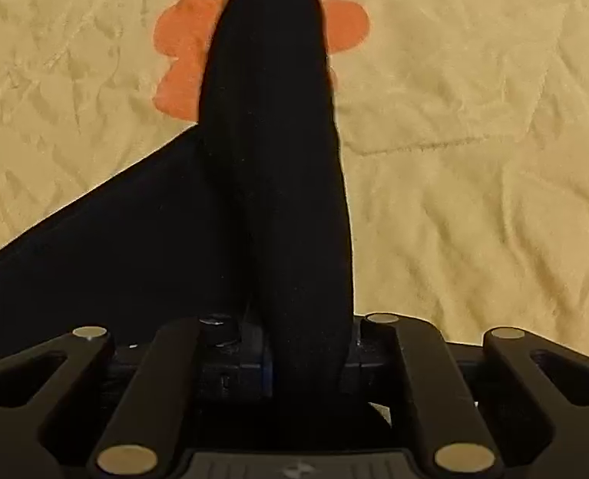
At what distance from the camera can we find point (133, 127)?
0.228 m

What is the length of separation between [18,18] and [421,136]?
22.1 centimetres

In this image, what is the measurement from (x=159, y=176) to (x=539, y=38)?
0.557 ft

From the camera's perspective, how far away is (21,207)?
220 mm

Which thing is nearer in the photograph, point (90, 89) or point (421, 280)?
point (421, 280)

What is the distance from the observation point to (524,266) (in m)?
0.187

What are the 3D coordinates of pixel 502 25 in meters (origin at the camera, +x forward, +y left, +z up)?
(0.229, -0.092, 0.092)

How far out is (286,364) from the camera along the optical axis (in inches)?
4.07

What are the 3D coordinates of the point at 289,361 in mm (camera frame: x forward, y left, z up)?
(104, 1, -22)

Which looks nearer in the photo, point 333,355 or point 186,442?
point 186,442

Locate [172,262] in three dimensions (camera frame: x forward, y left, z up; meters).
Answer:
(0.179, 0.038, -0.008)

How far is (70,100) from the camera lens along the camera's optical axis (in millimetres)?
240

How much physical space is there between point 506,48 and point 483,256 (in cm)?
9.7

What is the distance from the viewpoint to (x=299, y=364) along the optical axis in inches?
4.07

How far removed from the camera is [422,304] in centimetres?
18.6

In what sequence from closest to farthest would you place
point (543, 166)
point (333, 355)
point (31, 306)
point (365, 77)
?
point (333, 355), point (31, 306), point (543, 166), point (365, 77)

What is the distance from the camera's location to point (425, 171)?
0.205 m

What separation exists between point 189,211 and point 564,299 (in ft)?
0.424

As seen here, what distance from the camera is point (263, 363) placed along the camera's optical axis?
10.4cm

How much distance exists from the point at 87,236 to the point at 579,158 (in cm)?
18.2

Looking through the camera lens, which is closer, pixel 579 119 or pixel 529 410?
pixel 529 410

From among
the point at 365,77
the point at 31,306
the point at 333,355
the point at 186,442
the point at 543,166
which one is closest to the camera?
the point at 186,442

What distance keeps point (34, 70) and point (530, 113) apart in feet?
0.745
